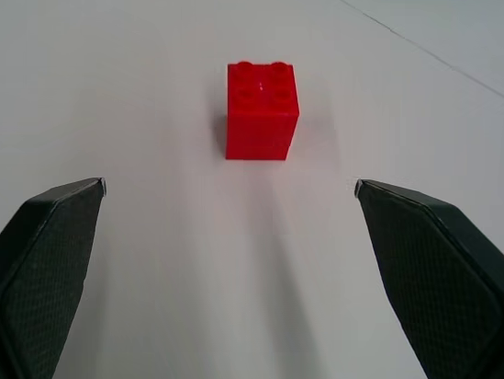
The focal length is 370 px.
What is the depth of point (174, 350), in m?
0.134
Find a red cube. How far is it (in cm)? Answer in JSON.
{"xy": [262, 110], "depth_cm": 15.7}
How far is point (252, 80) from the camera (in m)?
0.164
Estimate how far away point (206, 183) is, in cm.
17.9
